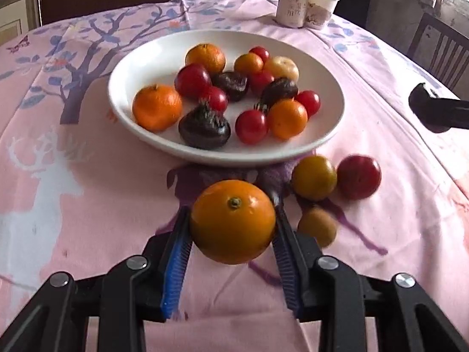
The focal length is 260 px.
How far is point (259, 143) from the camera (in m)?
0.238
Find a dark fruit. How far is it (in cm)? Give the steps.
Position in the image: (203, 129)
Edge pixels: (189, 111), (219, 146)
Size in pixels = sqrt((219 - 189)^2 + (146 - 111)^2) = 46 px
Actual size ≈ 3.8 cm
Distance = focal length * actual size / size in pixels = 260 * 3.8 / 46 = 21.5 cm
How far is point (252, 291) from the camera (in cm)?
15.3
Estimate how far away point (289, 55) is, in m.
0.342
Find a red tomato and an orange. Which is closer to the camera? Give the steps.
Red tomato: at (250, 125), depth ≈ 22.1 cm
Orange: at (233, 215), depth ≈ 9.5 cm
Depths: 9.5 < 22.1
Closer: orange
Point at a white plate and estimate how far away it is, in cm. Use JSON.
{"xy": [157, 59], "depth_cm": 31.4}
